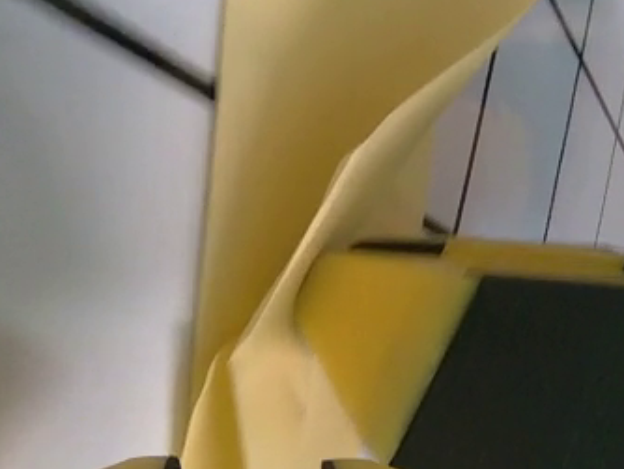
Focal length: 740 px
Input: How long would a straight line from the surface at x=133, y=410 to the paper at pixel x=339, y=107 be? Round it.
Output: roughly 8 cm
Input: Compared with the paper at pixel x=339, y=107, is the surface at x=538, y=337 farther from the camera? Write 1 for yes and 0 for no.
Output: 0
Input: Any idea how far the surface at x=32, y=227 is from the surface at x=538, y=337? Round it.
Output: roughly 8 cm
Input: Would the surface at x=73, y=70 be more than 7 cm from the camera in this shot? Write 1 for yes and 0 for no.
Output: 1
